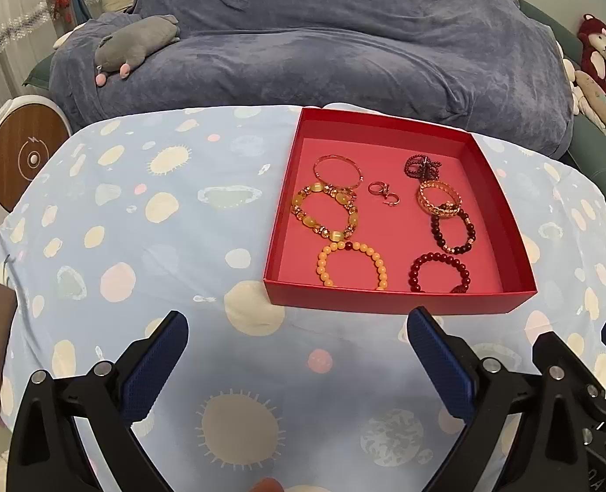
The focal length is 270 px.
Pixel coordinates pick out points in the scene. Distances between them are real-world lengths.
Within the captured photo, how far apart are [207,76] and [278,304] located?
2.623 ft

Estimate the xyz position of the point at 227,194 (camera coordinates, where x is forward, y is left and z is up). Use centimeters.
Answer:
(29.4, 8.6, 5.8)

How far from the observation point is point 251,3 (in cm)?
80.8

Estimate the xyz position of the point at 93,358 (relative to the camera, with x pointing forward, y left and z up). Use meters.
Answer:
(0.184, 0.200, -0.112)

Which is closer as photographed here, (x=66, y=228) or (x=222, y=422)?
(x=222, y=422)

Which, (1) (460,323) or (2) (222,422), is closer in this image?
(2) (222,422)

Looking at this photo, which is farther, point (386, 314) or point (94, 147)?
point (94, 147)

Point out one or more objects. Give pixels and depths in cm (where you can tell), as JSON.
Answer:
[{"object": "red tray", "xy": [395, 296], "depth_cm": 18.3}, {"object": "yellow crystal bracelet", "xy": [324, 210]}, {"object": "gold chain bracelet", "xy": [439, 198]}, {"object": "orange bead bracelet", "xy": [352, 265]}, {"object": "thin gold bangle", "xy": [337, 171]}, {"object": "blue blanket", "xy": [316, 47], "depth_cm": 70.0}]

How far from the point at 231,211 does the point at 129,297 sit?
0.14 metres

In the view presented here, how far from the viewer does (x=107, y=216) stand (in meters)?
0.28

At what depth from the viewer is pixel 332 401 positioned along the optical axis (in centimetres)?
18.2

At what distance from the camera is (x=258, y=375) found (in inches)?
7.57

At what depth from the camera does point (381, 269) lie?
0.779 feet

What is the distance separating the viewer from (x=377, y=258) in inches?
9.62

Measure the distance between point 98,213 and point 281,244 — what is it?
25.4 cm

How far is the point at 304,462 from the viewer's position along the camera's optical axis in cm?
15.4

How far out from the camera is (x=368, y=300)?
194mm

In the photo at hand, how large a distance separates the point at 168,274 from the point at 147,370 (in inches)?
7.23
